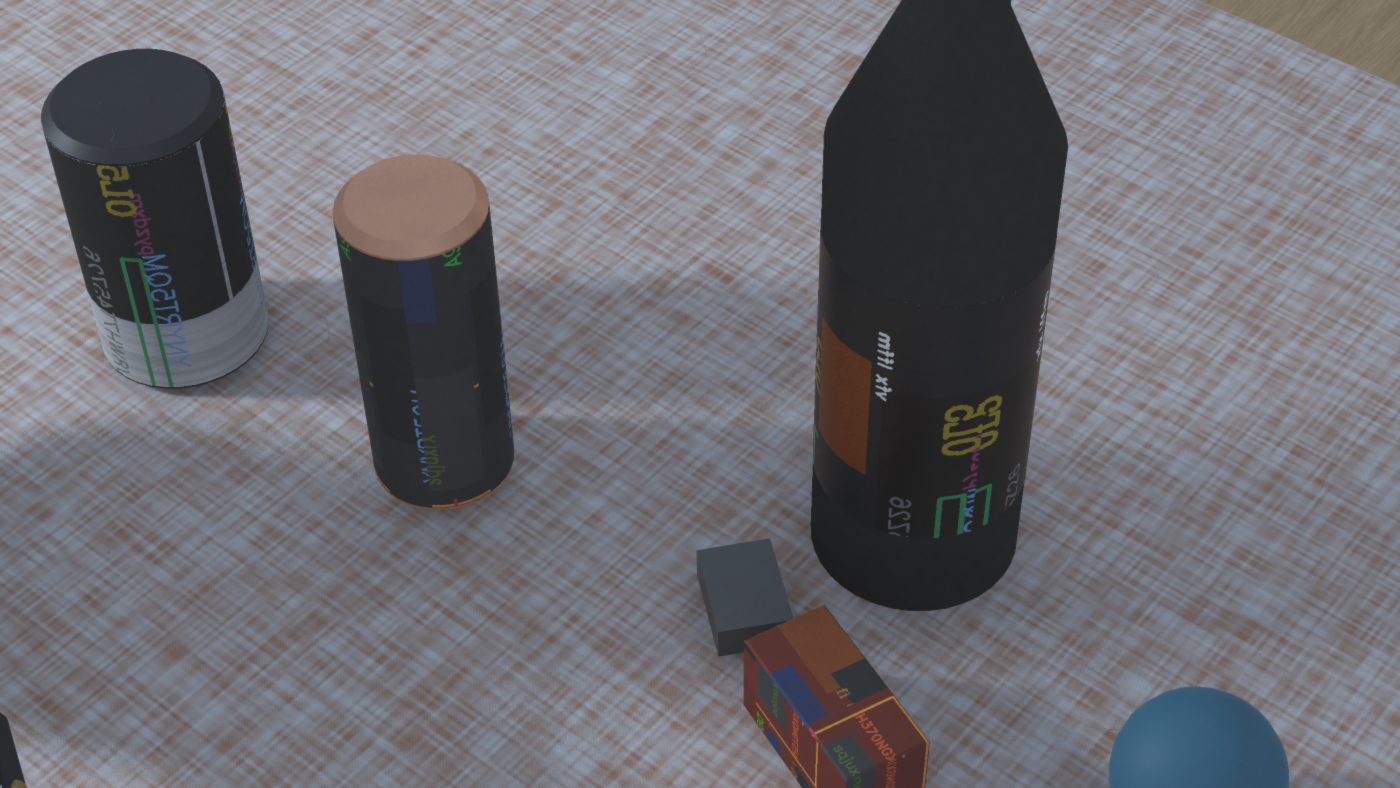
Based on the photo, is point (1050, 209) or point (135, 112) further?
point (135, 112)

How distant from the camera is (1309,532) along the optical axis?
857 mm

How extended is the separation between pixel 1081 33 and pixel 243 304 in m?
0.410

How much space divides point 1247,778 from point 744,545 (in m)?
0.203

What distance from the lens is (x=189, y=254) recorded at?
86.6 centimetres

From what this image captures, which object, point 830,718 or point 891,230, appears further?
point 830,718

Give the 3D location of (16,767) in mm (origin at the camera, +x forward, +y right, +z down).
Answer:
(679, -199, 109)

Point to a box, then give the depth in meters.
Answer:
[830,708], 0.758 meters

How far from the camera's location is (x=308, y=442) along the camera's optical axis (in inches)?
35.23

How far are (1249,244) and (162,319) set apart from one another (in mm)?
441

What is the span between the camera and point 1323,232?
0.972 meters

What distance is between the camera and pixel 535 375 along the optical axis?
0.919m

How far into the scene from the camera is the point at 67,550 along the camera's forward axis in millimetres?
858

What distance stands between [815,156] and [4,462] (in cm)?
36.1

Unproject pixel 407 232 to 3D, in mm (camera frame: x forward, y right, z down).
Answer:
(777, -98, -54)

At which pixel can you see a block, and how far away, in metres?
(741, 592), 0.823 metres

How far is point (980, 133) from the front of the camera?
691 millimetres

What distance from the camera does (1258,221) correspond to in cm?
97.7

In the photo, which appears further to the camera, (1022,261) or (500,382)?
(500,382)
